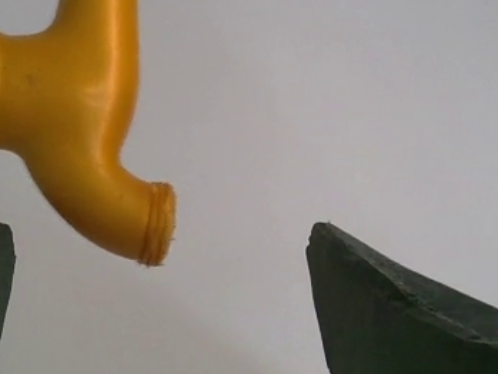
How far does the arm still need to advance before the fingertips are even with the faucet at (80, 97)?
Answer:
6 millimetres
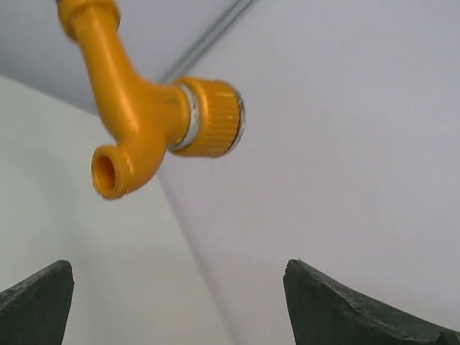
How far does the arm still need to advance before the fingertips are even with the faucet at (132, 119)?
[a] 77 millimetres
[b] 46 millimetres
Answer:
[b] 46 millimetres
